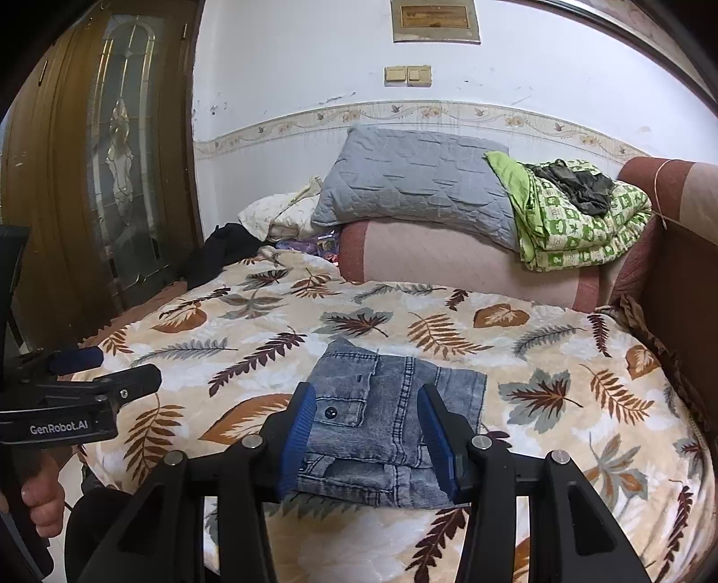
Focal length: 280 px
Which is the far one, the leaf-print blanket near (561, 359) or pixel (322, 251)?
Pixel (322, 251) is further.
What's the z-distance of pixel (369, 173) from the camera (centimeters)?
71.7 cm, roughly.
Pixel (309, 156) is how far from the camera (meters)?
That's 0.969 m.
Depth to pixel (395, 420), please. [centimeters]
Around 29.9 cm.
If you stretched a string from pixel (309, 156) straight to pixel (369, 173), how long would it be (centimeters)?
approx 41.7 cm
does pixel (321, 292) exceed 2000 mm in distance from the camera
No.
